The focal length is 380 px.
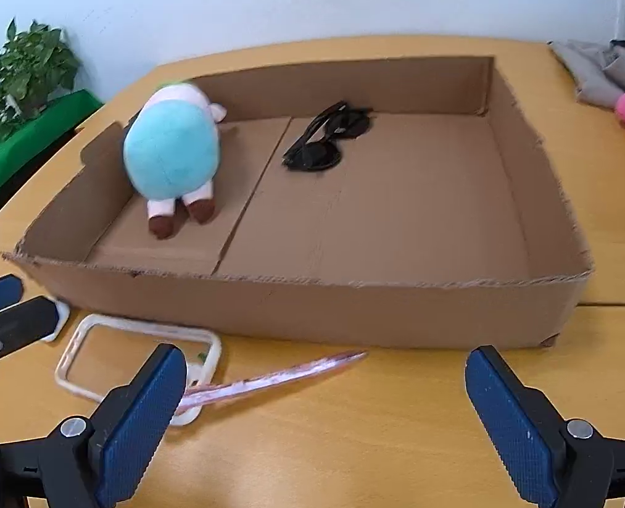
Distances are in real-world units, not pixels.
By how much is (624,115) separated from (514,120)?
27.6cm

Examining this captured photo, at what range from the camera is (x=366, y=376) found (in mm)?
238

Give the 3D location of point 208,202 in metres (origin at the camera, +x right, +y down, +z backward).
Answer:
(-0.101, -0.049, -0.358)

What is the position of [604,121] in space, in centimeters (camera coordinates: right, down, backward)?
(43.0, -19.1, -41.0)

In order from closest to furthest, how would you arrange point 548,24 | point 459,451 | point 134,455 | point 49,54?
1. point 134,455
2. point 459,451
3. point 548,24
4. point 49,54

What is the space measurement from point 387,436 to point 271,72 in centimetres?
43.4

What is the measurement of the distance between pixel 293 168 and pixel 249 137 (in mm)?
111

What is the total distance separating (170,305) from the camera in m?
0.25

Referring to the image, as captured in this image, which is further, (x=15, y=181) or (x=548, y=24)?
(x=15, y=181)

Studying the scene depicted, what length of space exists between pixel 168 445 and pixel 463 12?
0.97 m

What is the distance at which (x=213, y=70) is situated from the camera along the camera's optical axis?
80.1 cm

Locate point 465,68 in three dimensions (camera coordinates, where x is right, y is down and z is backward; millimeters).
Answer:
(185, -224, -394)

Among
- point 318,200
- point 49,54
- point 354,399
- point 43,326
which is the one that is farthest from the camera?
point 49,54

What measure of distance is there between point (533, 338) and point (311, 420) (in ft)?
0.49

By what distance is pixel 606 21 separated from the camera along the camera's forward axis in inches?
23.34

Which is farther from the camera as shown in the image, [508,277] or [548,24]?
[548,24]

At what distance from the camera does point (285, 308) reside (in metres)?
0.22

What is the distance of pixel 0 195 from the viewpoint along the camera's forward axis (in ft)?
2.82

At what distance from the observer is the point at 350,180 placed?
0.38m

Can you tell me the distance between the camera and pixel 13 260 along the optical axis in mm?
257

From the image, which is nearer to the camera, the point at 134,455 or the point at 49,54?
the point at 134,455

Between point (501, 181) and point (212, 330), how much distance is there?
0.30 metres

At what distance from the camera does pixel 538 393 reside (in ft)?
0.26
